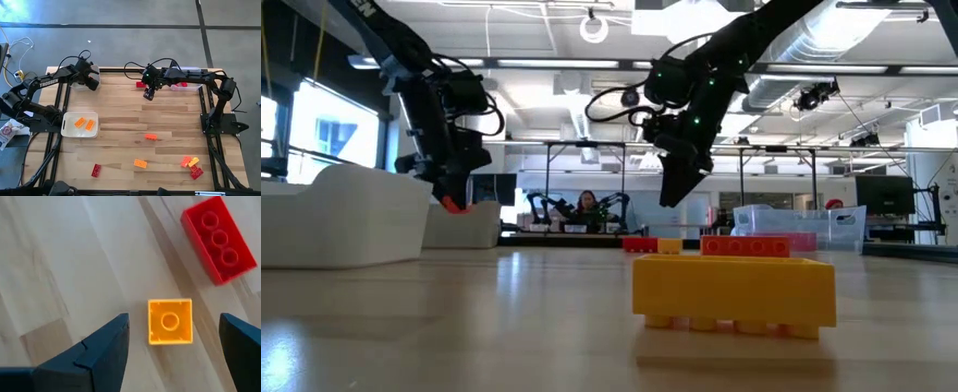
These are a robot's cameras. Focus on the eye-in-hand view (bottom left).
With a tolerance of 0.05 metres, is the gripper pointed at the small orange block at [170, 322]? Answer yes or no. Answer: Yes
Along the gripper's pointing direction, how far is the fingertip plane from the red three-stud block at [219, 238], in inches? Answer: 3.0 inches
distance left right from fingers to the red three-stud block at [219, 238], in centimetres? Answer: Right 3.8 centimetres
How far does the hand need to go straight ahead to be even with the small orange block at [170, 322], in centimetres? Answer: 4.8 centimetres
